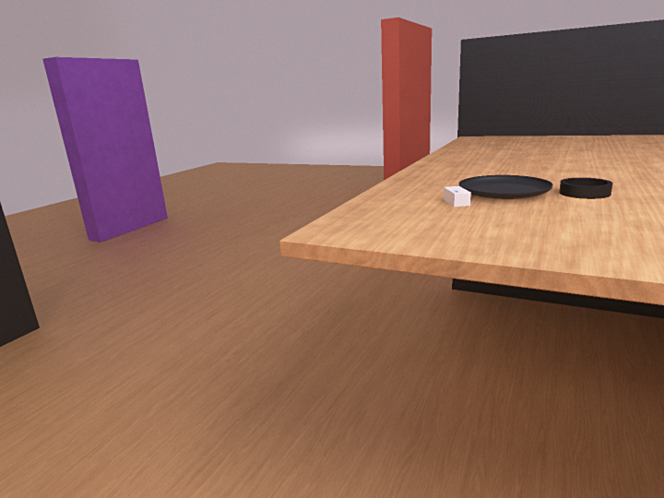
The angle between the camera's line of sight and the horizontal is 20 deg.
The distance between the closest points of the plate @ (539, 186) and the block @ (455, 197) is 13 mm.
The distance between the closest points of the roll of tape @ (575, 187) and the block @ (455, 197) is 202 mm.
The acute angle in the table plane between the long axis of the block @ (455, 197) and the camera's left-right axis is 84 deg.
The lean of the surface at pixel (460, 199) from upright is 0 deg.
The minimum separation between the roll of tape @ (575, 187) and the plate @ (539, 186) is 15 mm.
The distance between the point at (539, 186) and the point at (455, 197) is 229 mm.
